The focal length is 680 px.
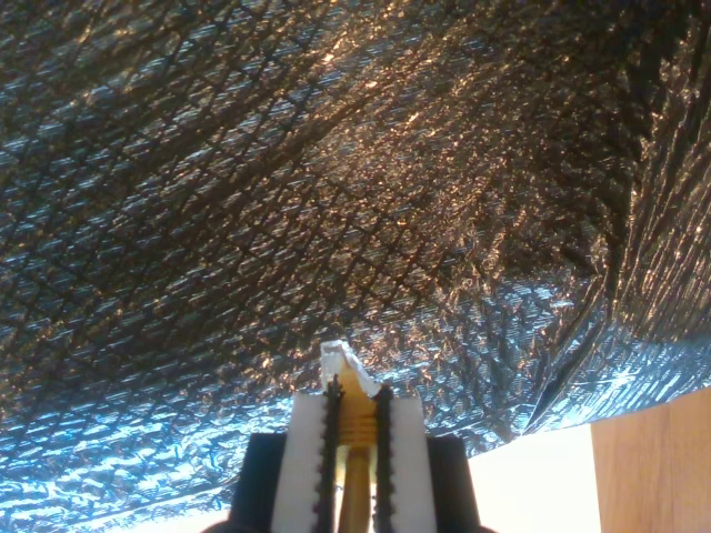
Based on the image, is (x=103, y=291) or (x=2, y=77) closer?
(x=2, y=77)

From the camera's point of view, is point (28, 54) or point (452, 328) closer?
point (28, 54)

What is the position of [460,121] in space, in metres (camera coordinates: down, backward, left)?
(-0.051, -0.245, -0.035)

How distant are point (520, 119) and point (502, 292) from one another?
0.210ft

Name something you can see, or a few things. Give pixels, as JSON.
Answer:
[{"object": "long thin yellow-orange network cable", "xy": [356, 428]}]

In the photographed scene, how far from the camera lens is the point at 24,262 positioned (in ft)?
0.79

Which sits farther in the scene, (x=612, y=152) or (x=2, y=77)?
(x=612, y=152)

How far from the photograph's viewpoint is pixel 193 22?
22.9cm

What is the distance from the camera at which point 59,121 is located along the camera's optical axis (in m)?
0.23

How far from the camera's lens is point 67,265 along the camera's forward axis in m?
0.24

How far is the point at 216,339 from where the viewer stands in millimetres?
254

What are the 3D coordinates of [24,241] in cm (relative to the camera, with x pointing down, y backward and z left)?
(-0.8, -24.0, 11.9)

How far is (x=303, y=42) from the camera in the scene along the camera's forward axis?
0.769ft

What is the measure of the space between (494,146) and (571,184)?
0.03m

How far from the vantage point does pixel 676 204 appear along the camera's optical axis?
10.08 inches

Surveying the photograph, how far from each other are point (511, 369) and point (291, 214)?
0.344 feet

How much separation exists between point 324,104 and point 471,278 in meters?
0.08

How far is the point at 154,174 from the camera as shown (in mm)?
240
